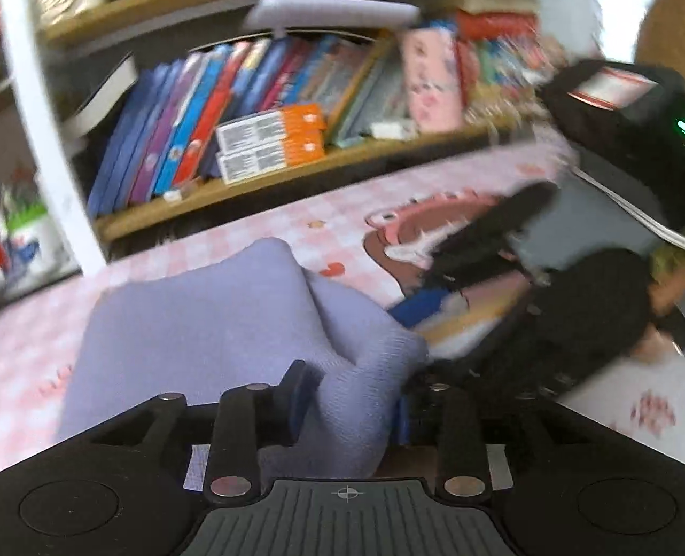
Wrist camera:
Between pixel column 30, row 433 and the bookshelf located at column 295, row 172, the distance is 0.45m.
Between pixel column 461, row 87 and pixel column 263, row 402, the distance is 0.67m.
Between pixel column 613, row 81 and pixel column 641, row 162, the distance is 0.03m.
Between pixel column 663, row 250 and pixel column 323, row 242, the distance is 0.33m.
The distance between the lens and the bookshelf located at column 295, row 172 is 0.54m.
Of pixel column 323, row 242 and pixel column 613, row 81, the one sitting further away is pixel column 323, row 242.
Of pixel column 461, row 87 and pixel column 641, row 162, the camera is closer to pixel column 641, row 162.
